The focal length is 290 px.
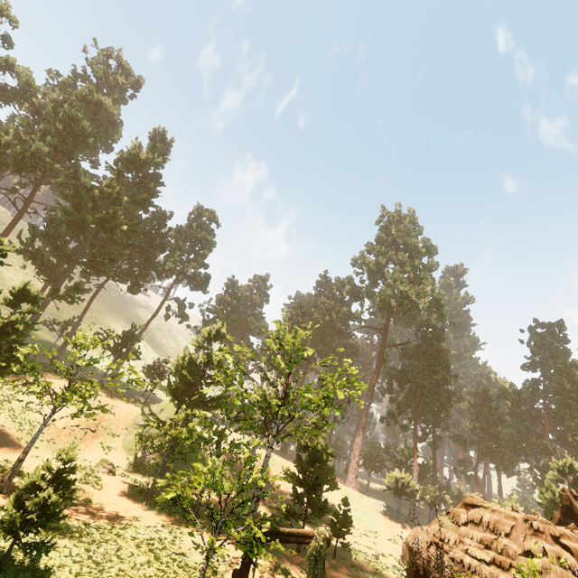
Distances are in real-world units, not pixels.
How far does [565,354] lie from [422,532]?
56494 millimetres

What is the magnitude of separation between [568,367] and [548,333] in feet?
21.0

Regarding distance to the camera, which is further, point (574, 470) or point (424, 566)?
point (574, 470)

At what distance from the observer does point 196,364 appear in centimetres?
2791

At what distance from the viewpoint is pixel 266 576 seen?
1466 cm

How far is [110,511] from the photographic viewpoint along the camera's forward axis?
1595cm

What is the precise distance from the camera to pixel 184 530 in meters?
16.3

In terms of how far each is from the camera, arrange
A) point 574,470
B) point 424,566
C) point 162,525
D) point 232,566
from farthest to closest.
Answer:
point 574,470 > point 162,525 > point 232,566 > point 424,566

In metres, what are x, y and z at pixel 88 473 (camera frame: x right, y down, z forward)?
(-12.71, 11.68, 18.28)

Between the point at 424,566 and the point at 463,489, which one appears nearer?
the point at 424,566

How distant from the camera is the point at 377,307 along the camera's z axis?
4966 centimetres

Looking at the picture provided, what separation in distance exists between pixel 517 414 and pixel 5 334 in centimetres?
7260

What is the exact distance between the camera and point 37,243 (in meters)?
73.2

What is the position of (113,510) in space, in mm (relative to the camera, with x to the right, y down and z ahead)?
(-9820, 12395, 16156)

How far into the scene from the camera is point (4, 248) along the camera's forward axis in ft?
34.3

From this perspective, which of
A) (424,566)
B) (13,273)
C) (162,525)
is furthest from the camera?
(13,273)

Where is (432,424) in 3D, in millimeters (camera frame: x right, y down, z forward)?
(23373, 22045, 47188)

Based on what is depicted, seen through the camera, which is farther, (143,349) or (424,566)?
(143,349)

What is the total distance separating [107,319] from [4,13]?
52.9 meters

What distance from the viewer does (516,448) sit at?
1892 inches

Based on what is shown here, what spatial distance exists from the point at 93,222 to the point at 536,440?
69435mm

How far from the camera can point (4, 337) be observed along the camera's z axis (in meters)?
17.0

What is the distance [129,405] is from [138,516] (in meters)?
16.0
